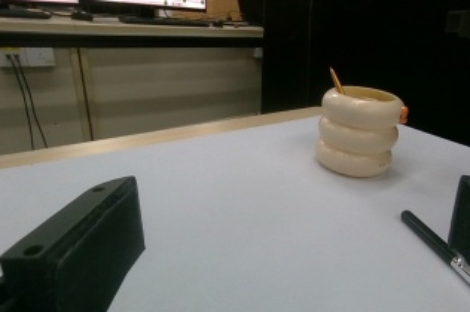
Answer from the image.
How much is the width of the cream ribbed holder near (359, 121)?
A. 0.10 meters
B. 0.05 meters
A. 0.10 meters
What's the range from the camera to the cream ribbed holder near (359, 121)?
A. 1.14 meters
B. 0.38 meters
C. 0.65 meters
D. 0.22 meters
B. 0.38 meters
